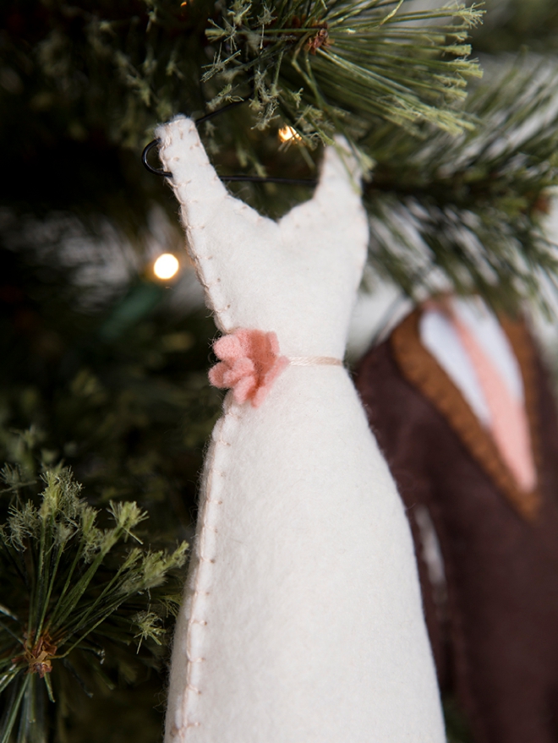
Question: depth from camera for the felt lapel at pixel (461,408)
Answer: 174 mm.

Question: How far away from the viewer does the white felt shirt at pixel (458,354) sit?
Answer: I'd say 179 mm.

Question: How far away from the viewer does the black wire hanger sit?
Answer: Around 121 mm.

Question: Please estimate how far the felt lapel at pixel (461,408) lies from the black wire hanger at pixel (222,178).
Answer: It comes to 88 mm.

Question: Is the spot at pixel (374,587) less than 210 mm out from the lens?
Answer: yep

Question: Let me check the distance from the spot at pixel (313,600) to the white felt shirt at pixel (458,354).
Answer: 93 mm

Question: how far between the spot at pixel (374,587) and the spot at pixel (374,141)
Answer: The distance is about 90 mm.

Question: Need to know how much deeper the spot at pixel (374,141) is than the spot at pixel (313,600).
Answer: Something like 40 mm.

